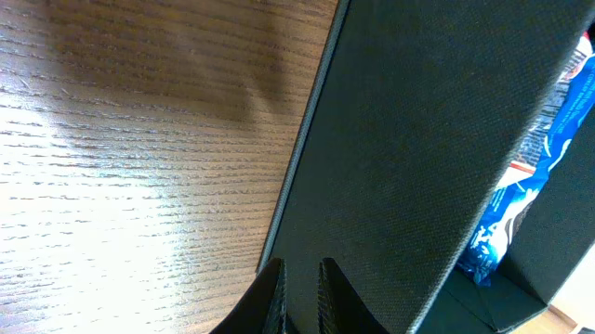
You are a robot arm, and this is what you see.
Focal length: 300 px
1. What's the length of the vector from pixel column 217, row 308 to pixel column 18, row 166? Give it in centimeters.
11 centimeters
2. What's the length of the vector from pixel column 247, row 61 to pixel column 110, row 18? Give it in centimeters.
4 centimeters
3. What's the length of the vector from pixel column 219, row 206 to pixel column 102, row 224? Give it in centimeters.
4 centimeters
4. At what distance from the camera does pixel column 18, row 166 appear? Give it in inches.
4 inches
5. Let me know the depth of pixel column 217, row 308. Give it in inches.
6 inches
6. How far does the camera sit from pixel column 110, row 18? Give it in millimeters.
86 millimeters
